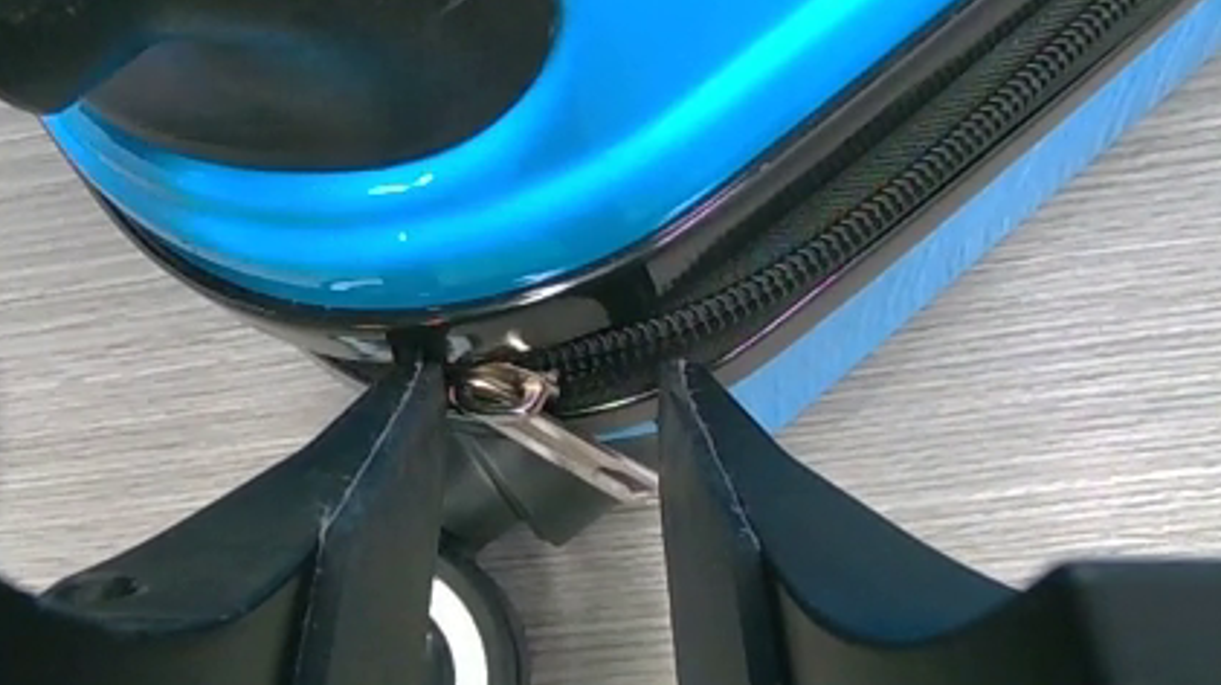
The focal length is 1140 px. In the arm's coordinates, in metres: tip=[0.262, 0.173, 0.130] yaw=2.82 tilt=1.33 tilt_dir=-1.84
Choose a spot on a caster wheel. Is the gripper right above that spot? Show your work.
Caster wheel: pixel (471, 648)
Spot straight below the gripper: (549, 401)
Gap right in the image ≈ -0.031 m
Gap up in the image ≈ -0.022 m
Image right, in the arm's axes = (cos(yaw), sin(yaw)) = (cos(2.82), sin(2.82)) = (-0.949, 0.316)
Image up, in the arm's axes = (-sin(yaw), cos(yaw)) = (-0.316, -0.949)
Move = gap right × image right + gap up × image up = -0.031 × (-0.949, 0.316) + (-0.022) × (-0.316, -0.949) = (0.036, 0.011) m
Goal = tip + move = (0.262, 0.173) + (0.036, 0.011) = (0.298, 0.184) m
Length of the move = √(0.036² + 0.011²) = 0.038 m
Lined up (within 0.02 m)? 0.038 ≥ 0.02, so no
